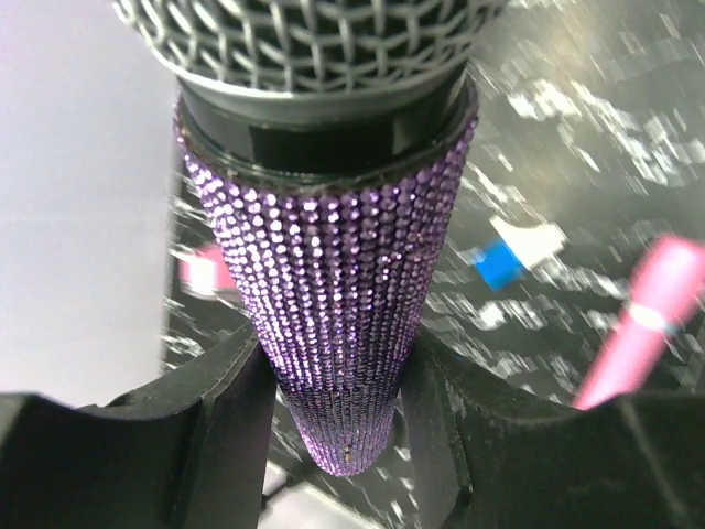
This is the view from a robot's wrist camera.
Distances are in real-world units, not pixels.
dist the spot at pixel (488, 391) to the spot at pixel (501, 204)? Roughly is fine.
=> 398 mm
Compute the depth of the spot at pixel (599, 107) in camera coordinates. Roughly is fine.
=> 388 mm
Which is the closer of the two, the spot at pixel (255, 452) or the spot at pixel (155, 161)?
=> The spot at pixel (255, 452)
Going by depth from the camera, is the spot at pixel (488, 391) the nearer one relative to the spot at pixel (76, 256)? (yes/no)
=> Yes
How much is the distance from the spot at pixel (599, 107) to the spot at pixel (76, 256)? Roughly is fine.
=> 660 mm
Estimate how far from the lens the spot at pixel (501, 204) is. Roughly is fine.
=> 442 mm
How far is the spot at pixel (438, 460) from the spot at pixel (255, 452)? Roughly is fine.
=> 49 mm
